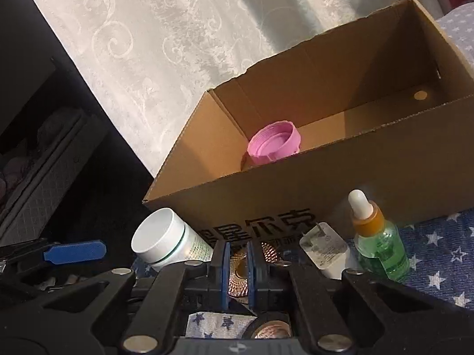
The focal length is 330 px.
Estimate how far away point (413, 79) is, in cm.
35.8
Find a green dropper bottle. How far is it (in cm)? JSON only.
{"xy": [378, 241], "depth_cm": 19.9}
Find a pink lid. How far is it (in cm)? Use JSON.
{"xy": [279, 140], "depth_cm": 45.1}
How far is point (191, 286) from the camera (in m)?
0.092
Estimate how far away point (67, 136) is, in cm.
196.1
